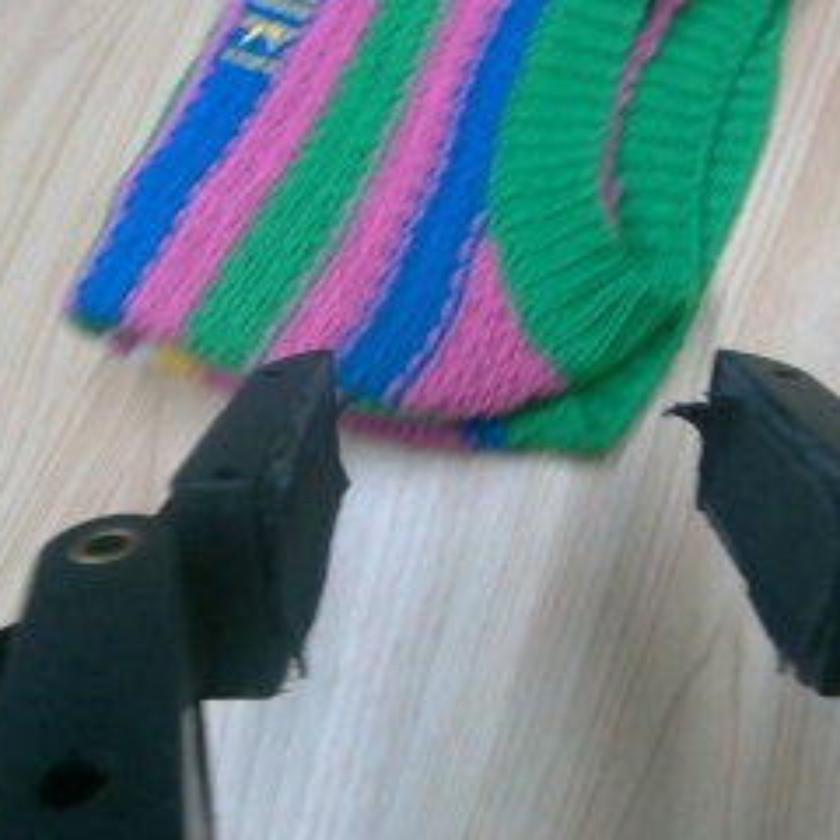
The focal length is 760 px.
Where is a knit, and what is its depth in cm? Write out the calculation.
Position in the image: (435, 183)
Opposite edges: (106, 225), (729, 225)
Size in pixels = 729 - 106 = 623 px
Real size ≈ 12.8 cm
Distance = focal length · real size / size in pixels = 760 · 12.8 / 623 = 15.6 cm
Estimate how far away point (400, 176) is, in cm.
15.6
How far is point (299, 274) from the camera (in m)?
0.151
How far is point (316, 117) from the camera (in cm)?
16.2
